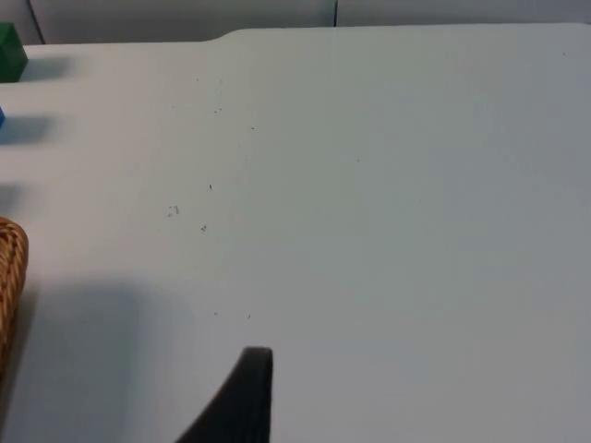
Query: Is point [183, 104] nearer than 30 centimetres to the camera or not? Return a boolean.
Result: False
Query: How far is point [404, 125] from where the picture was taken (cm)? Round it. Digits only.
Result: 61
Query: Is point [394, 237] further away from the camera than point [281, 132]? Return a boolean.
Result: False
